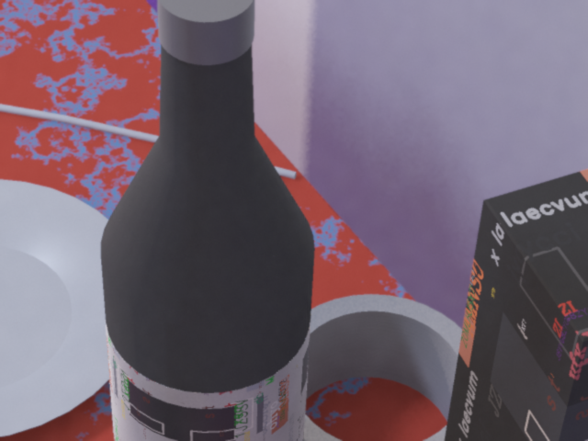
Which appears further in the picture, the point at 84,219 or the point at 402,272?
the point at 402,272

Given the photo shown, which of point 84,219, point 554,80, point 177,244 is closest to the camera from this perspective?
point 177,244

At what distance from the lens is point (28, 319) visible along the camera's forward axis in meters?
0.809

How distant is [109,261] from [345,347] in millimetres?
216

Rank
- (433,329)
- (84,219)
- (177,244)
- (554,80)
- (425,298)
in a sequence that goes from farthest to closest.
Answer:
(425,298) → (554,80) → (84,219) → (433,329) → (177,244)

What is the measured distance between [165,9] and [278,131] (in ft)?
3.560

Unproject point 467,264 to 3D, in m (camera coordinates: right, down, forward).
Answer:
(0.141, 0.036, 1.374)

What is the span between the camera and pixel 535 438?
610 millimetres

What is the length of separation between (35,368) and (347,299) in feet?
0.494

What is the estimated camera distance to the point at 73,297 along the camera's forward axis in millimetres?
818

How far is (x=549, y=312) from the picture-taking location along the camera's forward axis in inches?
22.42

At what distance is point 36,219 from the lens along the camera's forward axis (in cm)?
84.5

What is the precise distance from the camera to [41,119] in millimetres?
910

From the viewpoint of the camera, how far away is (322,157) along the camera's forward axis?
153.2cm

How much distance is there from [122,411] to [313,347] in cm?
14.8

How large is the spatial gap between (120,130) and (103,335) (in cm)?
14.9

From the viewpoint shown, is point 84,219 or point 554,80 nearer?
point 84,219

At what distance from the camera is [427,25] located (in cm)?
128.3

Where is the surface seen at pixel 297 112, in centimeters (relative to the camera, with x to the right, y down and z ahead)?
(0.3, -9.9, 154.2)

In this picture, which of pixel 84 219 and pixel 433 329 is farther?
pixel 84 219

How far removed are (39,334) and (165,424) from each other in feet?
0.660

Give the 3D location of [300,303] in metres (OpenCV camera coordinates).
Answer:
(0.002, 0.029, 0.594)

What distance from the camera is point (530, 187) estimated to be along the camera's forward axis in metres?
0.599
